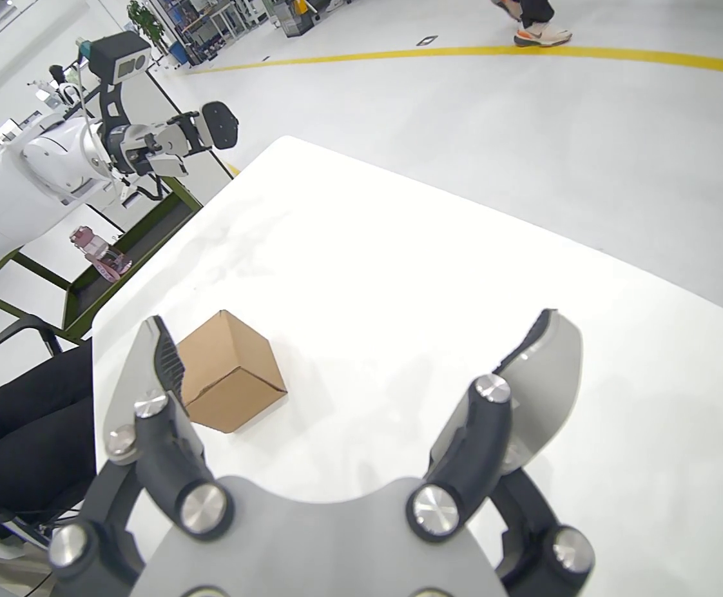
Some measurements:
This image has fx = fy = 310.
Weighing pixel <176, 314> against pixel <602, 501> for camera distance, the nearer is pixel <602, 501>.
Of pixel <97, 518> and pixel <363, 60>, the more remote from the camera is pixel <363, 60>.
The camera is separated from pixel <327, 323> by 35.5 cm.
Depth comparison of pixel <404, 77> and pixel <302, 472>: the farther is pixel <404, 77>.
From pixel <97, 518> to pixel <302, 472> it is 24.4 cm.
